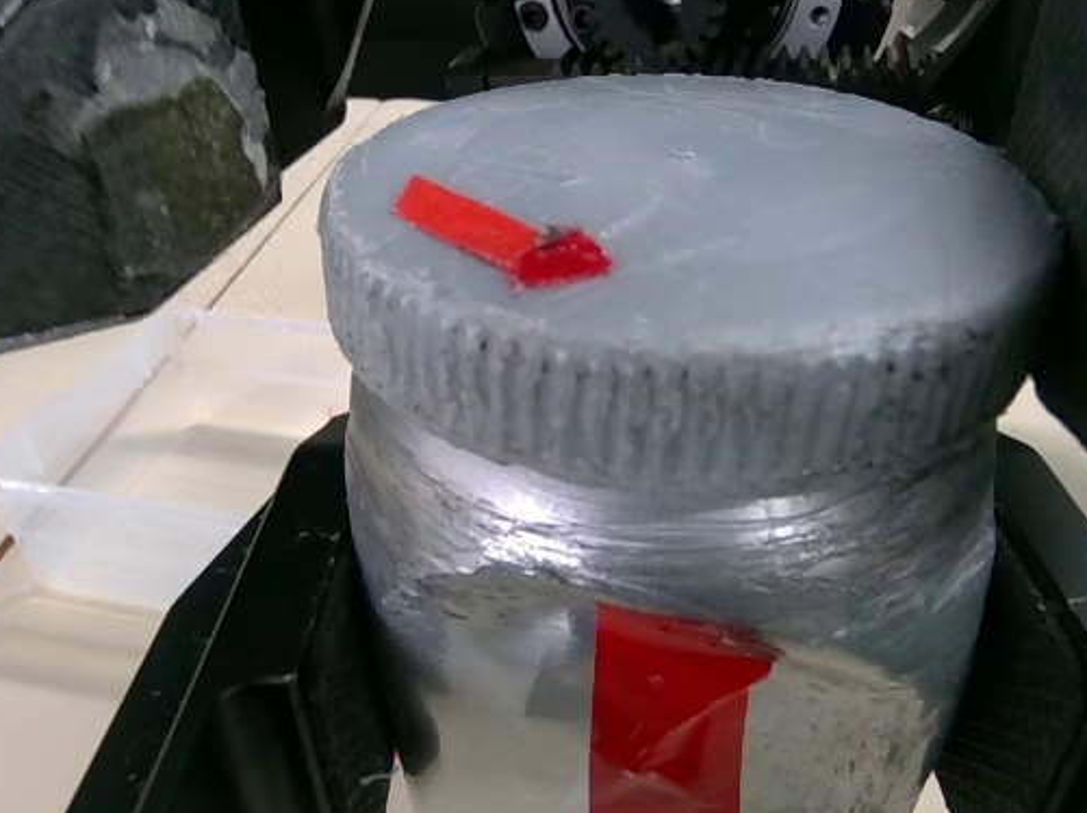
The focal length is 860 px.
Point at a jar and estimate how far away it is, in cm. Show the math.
Position in the image: (680, 703)
Endpoints: (350, 475), (990, 475)
Size in pixels = 990 - 350 = 640 px
Physical size: about 4.6 cm
Depth = focal length * physical size / size in pixels = 860 * 4.6 / 640 = 6.2 cm
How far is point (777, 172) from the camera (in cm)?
6.1
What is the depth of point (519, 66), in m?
0.103
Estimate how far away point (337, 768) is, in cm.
6.6
